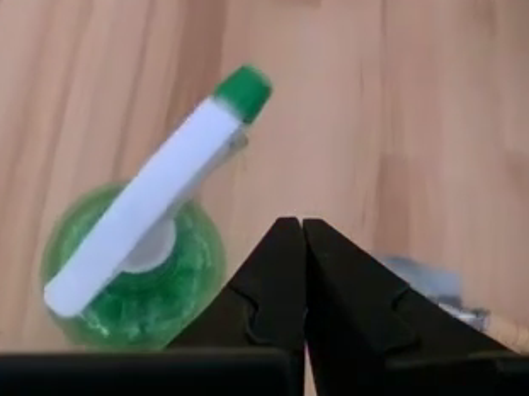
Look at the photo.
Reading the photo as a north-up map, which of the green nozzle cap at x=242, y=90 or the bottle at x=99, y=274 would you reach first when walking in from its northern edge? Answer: The green nozzle cap.
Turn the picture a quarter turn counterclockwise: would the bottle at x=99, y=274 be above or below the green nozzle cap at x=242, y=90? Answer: Below.
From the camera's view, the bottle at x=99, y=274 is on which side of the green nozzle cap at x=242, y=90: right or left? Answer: Left.
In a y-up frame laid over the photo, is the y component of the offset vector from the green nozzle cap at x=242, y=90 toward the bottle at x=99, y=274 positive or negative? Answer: Negative.
